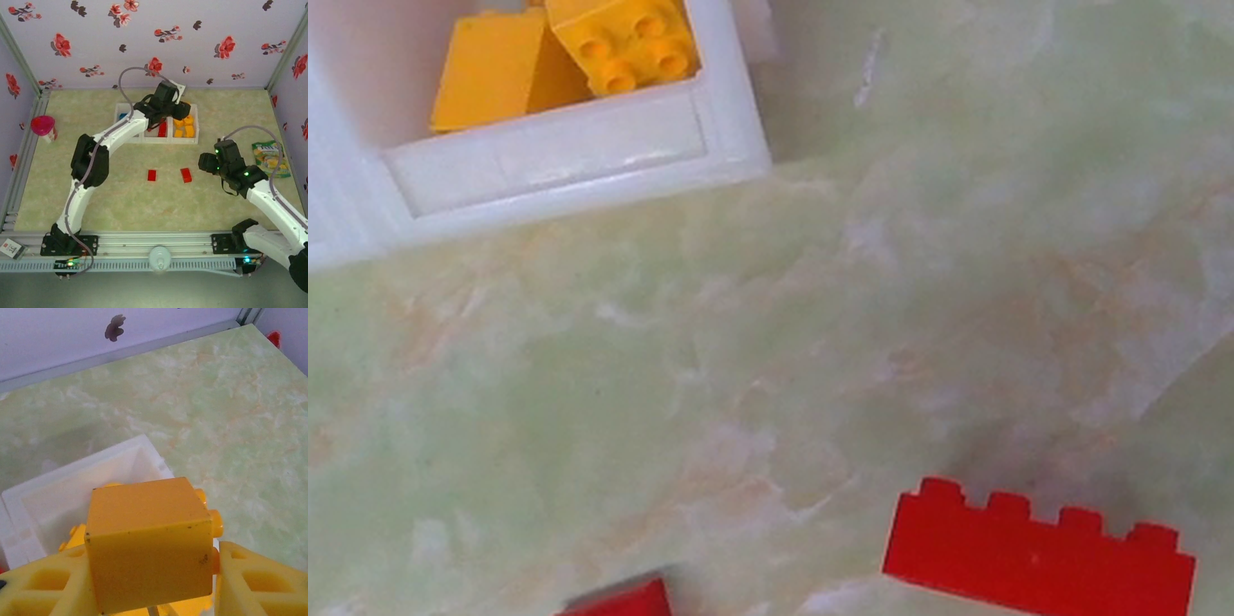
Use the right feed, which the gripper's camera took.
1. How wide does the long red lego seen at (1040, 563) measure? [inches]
0.8 inches
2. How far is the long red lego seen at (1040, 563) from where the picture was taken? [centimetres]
18.8 centimetres
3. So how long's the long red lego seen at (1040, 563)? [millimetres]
64 millimetres
